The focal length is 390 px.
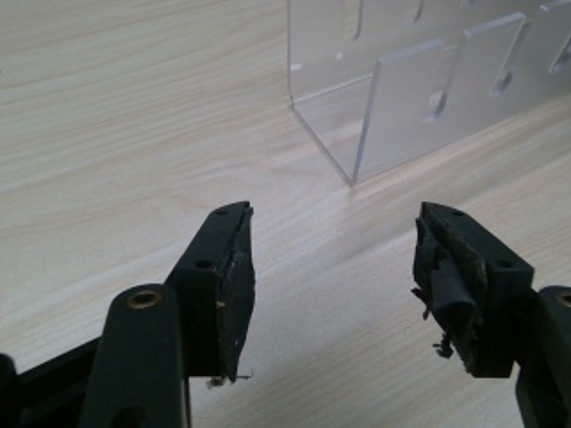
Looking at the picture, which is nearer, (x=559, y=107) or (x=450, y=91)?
(x=450, y=91)

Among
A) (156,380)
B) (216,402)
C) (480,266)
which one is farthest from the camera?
(216,402)

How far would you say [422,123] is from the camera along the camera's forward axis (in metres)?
0.167

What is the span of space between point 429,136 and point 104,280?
157 millimetres

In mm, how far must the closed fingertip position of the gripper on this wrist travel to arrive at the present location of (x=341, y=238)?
60

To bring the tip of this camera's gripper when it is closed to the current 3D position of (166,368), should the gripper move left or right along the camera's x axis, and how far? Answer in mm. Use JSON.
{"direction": "left", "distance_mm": 32}

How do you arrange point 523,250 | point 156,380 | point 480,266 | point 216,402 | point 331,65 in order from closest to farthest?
1. point 156,380
2. point 480,266
3. point 216,402
4. point 523,250
5. point 331,65

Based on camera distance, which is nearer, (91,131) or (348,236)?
(348,236)

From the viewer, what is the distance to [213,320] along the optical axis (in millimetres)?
75

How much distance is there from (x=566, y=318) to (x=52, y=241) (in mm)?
187

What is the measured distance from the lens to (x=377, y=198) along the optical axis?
184mm

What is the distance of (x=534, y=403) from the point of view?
0.212 feet

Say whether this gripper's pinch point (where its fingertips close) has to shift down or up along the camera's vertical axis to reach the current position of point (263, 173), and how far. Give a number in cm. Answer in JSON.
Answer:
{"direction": "up", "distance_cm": 2.7}

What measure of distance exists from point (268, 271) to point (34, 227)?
0.109 metres

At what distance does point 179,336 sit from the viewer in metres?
0.062

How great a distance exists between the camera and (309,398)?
0.448 ft

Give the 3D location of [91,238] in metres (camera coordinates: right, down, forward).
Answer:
(-0.086, 0.011, 0.175)

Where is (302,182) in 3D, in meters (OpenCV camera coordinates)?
(0.009, -0.015, 0.190)

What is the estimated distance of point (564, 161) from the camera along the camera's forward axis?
194mm

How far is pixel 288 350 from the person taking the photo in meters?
0.146

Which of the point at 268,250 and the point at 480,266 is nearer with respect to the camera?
the point at 480,266

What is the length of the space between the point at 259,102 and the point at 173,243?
0.098 metres

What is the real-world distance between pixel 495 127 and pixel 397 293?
0.384ft

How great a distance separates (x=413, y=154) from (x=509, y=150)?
5.8 cm

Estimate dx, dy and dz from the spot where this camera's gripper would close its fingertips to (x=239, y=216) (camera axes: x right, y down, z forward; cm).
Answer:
(-2.6, -0.7, -1.7)

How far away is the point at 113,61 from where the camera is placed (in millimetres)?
246

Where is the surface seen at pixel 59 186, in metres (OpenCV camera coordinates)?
(-0.109, -0.013, 0.192)
